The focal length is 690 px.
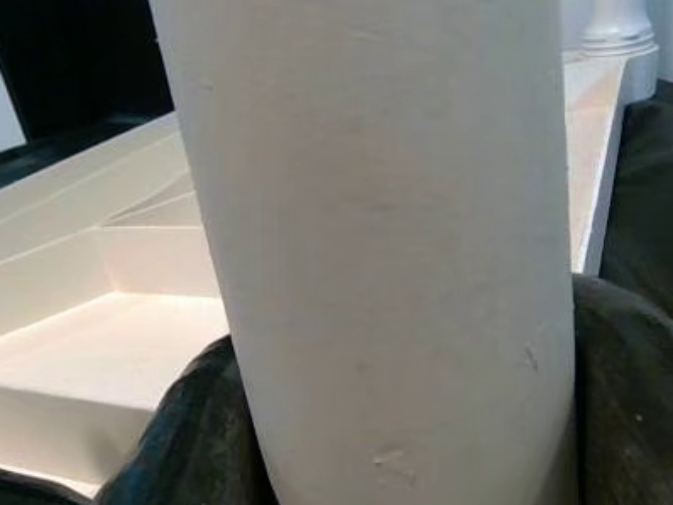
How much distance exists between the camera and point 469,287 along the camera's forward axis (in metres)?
0.06

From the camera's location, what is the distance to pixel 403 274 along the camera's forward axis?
5.8 cm

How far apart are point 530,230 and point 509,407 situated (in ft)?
0.06

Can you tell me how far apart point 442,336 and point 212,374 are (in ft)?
0.09

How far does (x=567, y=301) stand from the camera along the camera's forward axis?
0.223 ft

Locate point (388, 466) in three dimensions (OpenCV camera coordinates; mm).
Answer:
(5, 20, 64)

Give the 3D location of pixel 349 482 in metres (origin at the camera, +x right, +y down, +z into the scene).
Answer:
(0.001, 0.022, 0.066)

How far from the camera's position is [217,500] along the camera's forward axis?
0.202 ft

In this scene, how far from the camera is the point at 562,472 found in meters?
0.07

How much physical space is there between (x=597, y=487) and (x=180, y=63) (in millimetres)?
58

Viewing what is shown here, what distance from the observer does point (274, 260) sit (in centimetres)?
6.1

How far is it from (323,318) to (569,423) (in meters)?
0.03

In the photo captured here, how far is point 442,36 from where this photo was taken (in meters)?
0.06

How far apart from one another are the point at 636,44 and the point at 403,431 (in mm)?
669

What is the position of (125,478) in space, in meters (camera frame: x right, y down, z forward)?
(-0.019, 0.021, 0.062)

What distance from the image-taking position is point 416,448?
2.49 inches

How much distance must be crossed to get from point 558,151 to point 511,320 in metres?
0.02

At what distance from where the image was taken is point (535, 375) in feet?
0.21
